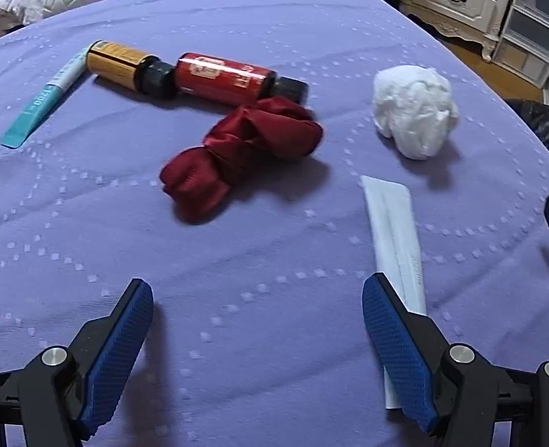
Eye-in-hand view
From the viewpoint, the point at 0,48 is farther than the point at 169,327 by approximately 12.0 centimetres.
Depth comparison of the point at 527,36 and the point at 393,339: the farther is the point at 527,36.
Between the point at 380,258 and the point at 408,178, the object deeper in the scene is the point at 408,178.
The straight-line distance between the point at 0,48 and the point at 169,327 is 33.0 centimetres.
From the point at 393,339 to the point at 408,178 it is 8.8 centimetres.
The depth of the point at 397,244 is 13.6 centimetres.
The estimated distance from the point at 380,258 to the point at 527,36 is 184.8 centimetres.
